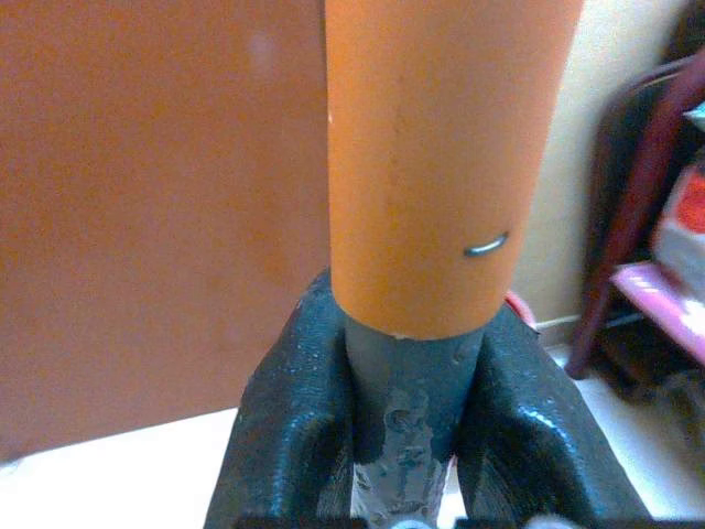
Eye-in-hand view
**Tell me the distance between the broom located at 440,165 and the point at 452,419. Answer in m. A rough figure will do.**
0.04m

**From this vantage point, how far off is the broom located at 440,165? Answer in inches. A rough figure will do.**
2in

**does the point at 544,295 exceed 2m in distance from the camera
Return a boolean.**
false

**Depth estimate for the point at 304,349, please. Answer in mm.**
67mm

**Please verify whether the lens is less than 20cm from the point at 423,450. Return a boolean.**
true

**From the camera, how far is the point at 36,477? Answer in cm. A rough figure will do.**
87cm

